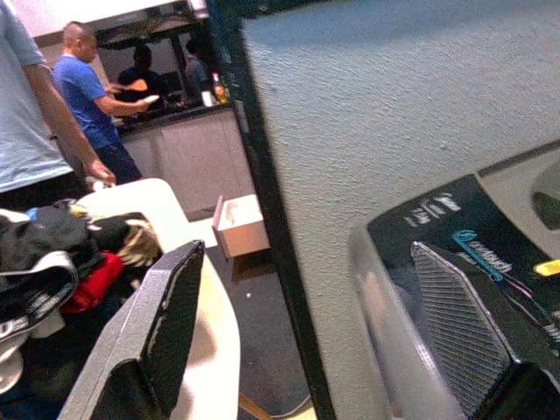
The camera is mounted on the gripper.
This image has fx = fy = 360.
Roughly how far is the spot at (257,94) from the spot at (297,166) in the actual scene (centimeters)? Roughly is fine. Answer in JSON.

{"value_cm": 10}

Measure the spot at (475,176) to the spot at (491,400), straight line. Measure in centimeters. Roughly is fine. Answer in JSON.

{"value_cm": 28}

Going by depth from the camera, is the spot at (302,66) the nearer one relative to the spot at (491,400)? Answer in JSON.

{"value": false}

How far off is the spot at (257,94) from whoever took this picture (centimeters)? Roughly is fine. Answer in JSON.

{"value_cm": 44}

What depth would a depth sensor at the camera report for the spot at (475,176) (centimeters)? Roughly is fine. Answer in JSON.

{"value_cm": 31}

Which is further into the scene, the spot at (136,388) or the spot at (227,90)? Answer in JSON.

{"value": "spot at (227,90)"}

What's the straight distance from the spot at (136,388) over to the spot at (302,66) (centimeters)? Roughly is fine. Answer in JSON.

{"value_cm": 42}

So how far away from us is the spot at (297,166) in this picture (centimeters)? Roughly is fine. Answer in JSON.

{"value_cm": 47}

